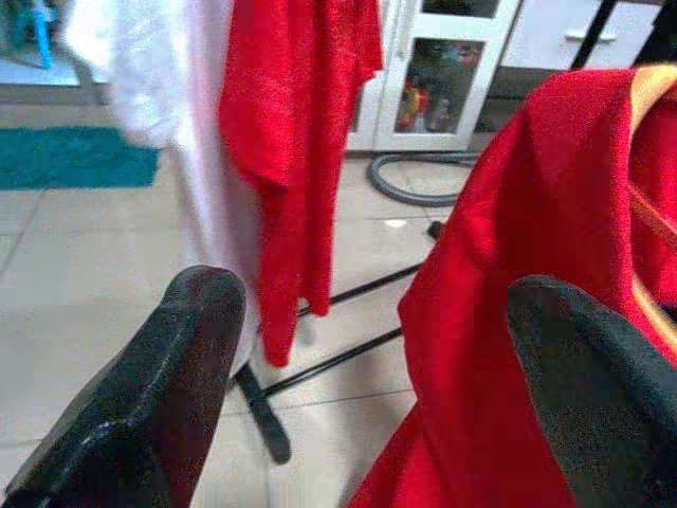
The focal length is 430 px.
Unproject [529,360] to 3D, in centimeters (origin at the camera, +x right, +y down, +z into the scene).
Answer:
(4.1, 2.2, 9.2)

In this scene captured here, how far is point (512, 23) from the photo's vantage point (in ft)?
3.857

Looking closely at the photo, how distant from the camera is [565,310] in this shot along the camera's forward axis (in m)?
0.081

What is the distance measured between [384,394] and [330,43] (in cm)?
61.9

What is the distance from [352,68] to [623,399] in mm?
464

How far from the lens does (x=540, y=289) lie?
0.091m

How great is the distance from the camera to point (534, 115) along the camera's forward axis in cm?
26.3

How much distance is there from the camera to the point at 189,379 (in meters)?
0.069

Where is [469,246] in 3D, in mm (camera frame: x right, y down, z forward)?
(91, -8, 303)

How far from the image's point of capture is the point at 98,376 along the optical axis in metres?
0.066

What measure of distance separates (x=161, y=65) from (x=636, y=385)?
0.317m

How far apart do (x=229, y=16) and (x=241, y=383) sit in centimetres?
60.2

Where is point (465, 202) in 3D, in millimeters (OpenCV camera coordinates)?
(91, -39, 310)

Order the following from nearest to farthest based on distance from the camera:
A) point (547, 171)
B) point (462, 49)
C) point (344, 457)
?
point (547, 171)
point (344, 457)
point (462, 49)

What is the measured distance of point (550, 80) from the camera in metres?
0.263

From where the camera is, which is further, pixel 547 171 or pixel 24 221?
pixel 24 221

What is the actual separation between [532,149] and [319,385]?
0.643 metres

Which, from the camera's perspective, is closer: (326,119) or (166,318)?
(166,318)

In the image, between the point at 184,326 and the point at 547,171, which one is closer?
the point at 184,326

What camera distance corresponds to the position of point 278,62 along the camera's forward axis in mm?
347

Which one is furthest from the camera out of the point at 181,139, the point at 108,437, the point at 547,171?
the point at 181,139

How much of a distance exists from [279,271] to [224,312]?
0.418m

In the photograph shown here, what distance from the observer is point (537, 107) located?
10.34 inches
